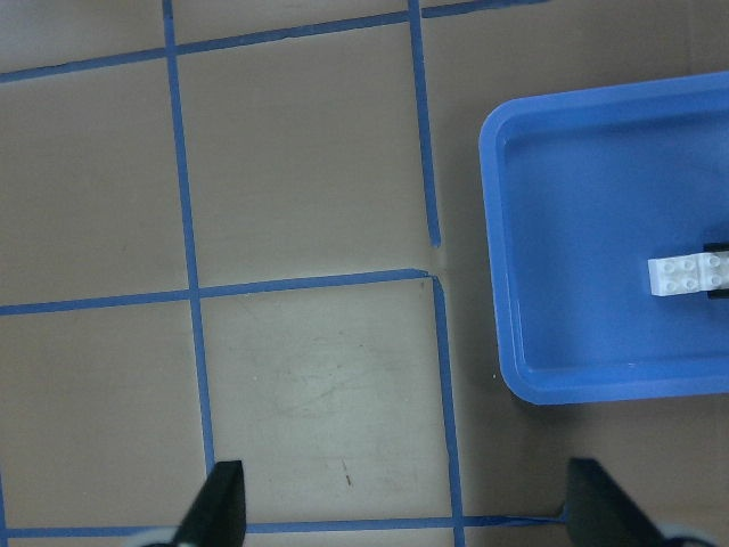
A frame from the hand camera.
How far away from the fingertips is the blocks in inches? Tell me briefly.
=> It measures 15.5 inches.
